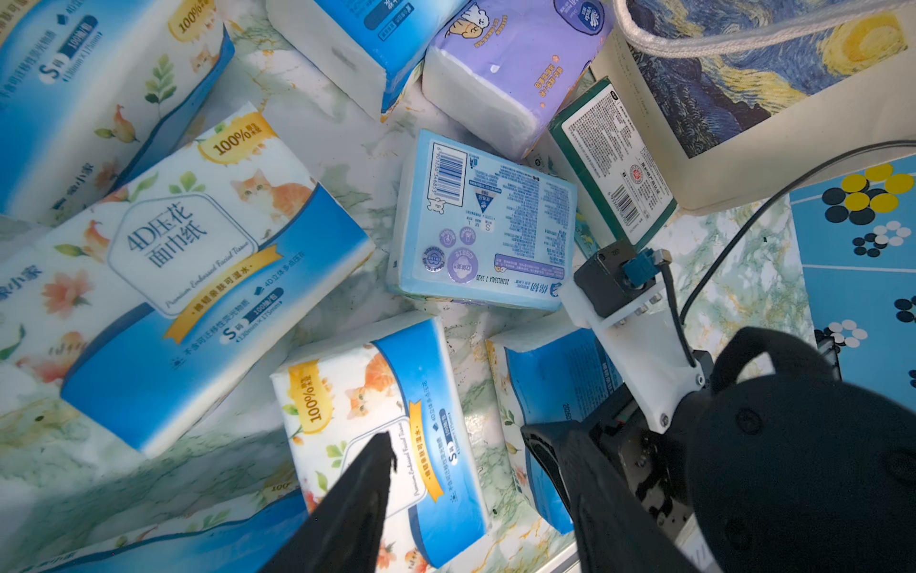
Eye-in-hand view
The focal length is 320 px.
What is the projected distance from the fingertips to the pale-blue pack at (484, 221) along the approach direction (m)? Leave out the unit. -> 0.153
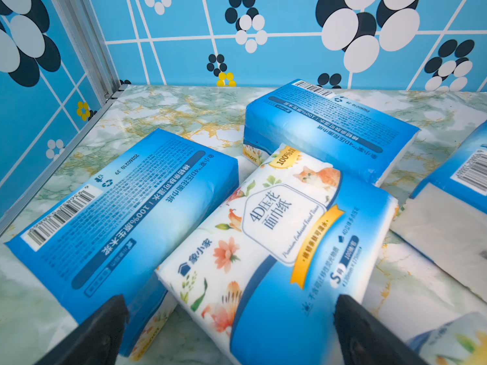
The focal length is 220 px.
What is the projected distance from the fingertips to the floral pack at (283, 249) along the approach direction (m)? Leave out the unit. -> 0.027
